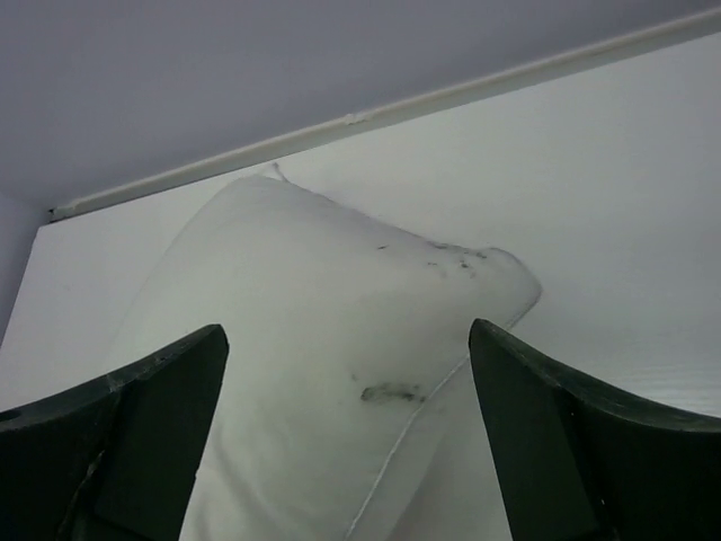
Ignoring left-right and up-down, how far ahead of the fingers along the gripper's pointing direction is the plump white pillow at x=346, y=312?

approximately 0.109 m

